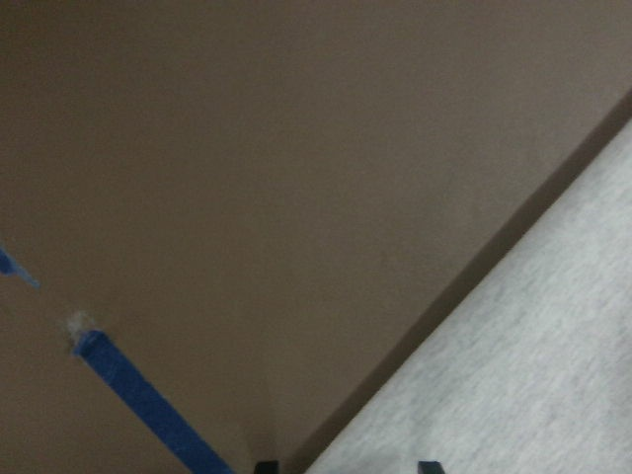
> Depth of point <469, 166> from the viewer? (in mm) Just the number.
169
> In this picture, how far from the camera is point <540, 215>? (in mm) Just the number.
176
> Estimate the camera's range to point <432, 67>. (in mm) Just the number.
163
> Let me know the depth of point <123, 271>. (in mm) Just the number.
149
